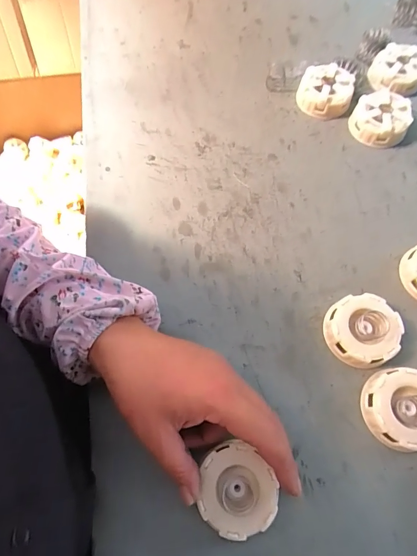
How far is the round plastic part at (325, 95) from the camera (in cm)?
42.4
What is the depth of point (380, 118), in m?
0.391
